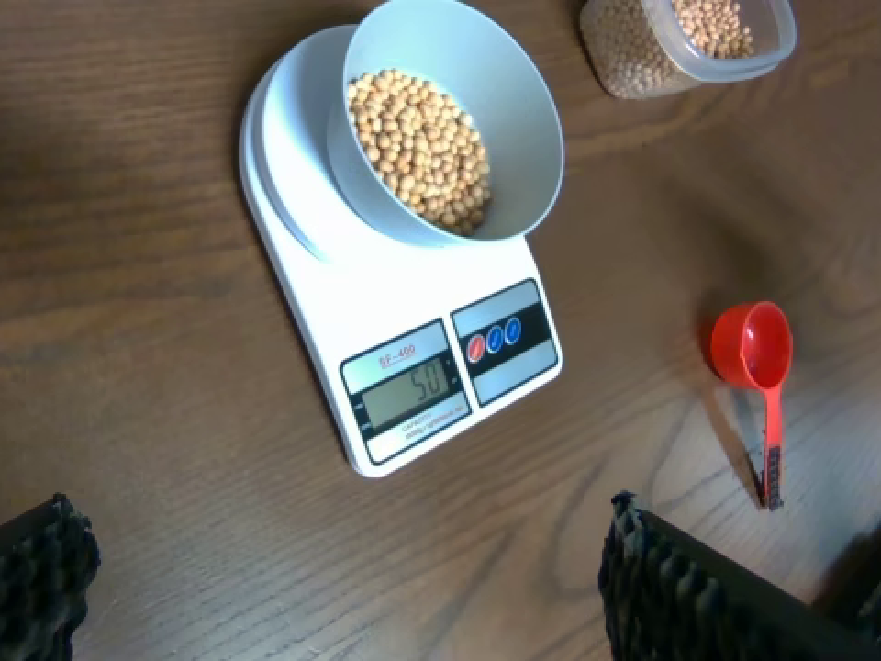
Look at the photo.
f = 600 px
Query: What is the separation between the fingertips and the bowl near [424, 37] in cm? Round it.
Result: 27 centimetres in a straight line.
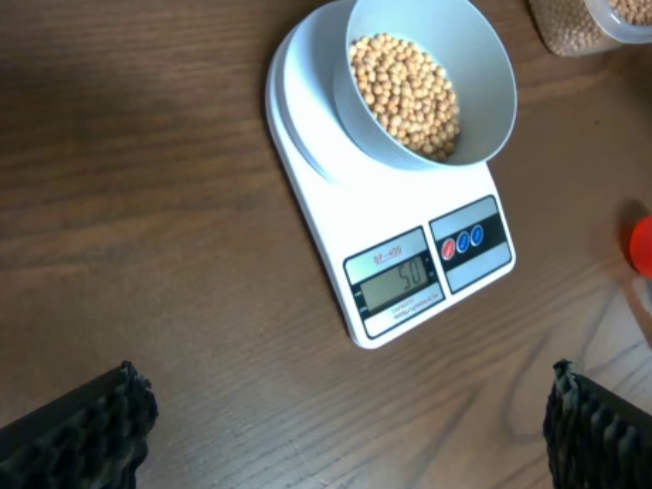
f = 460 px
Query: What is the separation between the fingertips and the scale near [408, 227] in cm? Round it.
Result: 23 centimetres in a straight line.
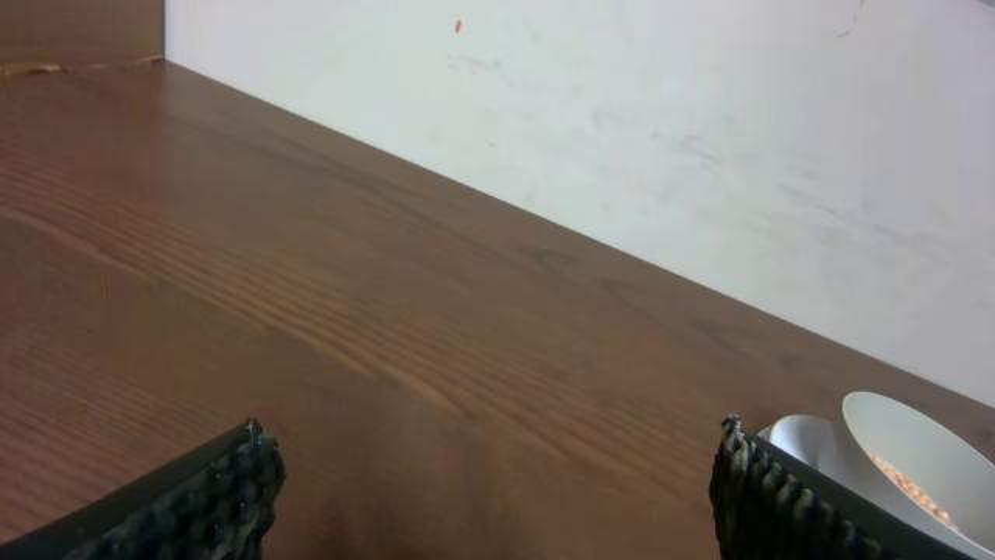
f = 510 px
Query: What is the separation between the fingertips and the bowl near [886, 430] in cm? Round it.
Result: 39 centimetres in a straight line.
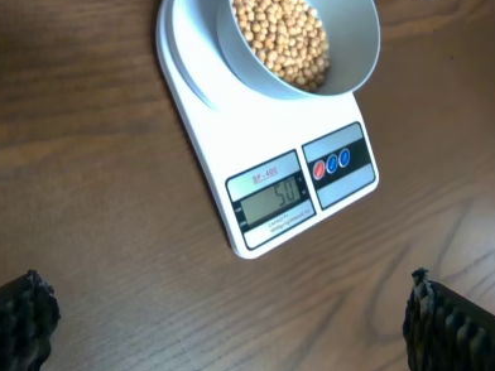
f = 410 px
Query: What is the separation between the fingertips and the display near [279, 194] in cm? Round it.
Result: 22 centimetres in a straight line.
